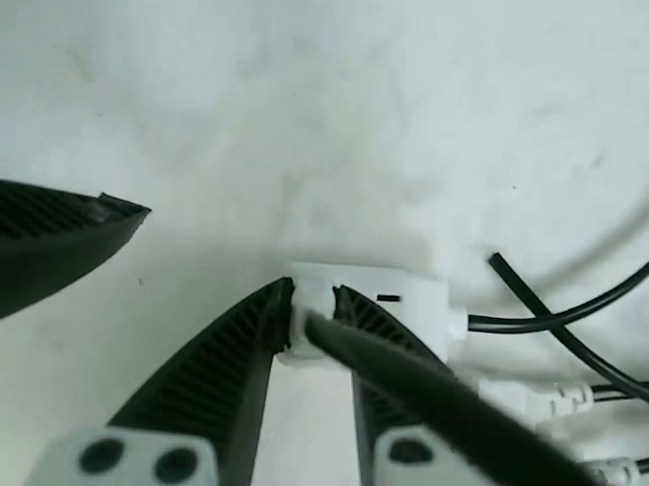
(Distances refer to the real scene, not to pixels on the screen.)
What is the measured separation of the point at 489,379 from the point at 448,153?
7.4 centimetres

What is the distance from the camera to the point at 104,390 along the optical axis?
0.466ft

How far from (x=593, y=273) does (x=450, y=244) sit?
4.8 cm

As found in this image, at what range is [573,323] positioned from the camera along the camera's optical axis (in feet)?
0.499

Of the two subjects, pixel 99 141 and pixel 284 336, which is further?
pixel 99 141

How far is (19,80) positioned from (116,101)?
3.2 cm

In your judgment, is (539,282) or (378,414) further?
(539,282)

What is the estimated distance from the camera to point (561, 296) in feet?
0.499

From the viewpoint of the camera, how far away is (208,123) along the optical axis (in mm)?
152

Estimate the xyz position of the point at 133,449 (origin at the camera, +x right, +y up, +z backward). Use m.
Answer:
(-0.029, -0.033, -0.072)

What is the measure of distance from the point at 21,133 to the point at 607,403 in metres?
0.207

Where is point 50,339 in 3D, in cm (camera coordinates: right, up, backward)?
(-8.3, -3.2, -14.2)

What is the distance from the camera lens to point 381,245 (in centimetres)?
15.2

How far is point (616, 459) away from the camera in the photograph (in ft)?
0.478

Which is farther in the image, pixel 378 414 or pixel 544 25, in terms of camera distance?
pixel 544 25

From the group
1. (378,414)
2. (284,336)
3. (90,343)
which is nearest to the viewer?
(378,414)

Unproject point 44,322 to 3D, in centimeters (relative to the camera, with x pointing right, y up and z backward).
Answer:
(-8.5, -2.7, -14.2)

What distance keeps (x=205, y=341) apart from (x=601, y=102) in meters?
0.152

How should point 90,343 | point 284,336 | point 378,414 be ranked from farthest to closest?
point 90,343 → point 284,336 → point 378,414

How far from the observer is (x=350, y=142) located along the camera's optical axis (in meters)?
0.154

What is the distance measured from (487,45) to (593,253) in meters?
0.079

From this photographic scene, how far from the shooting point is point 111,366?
0.143m

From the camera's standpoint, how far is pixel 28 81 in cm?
15.0
